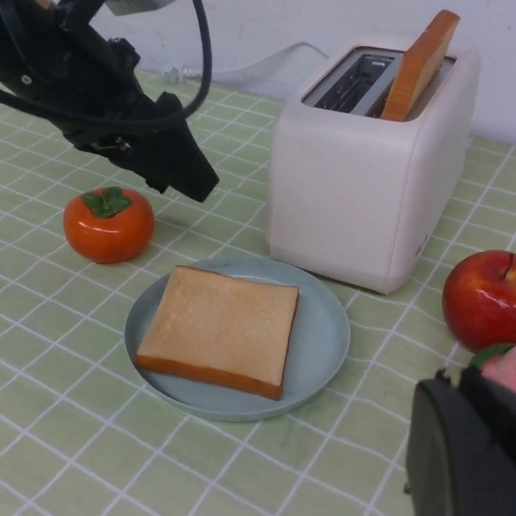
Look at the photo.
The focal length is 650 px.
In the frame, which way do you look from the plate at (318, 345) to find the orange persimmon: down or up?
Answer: Up
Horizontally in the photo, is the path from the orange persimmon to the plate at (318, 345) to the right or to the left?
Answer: Right
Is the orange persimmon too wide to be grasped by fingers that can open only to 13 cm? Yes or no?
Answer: No
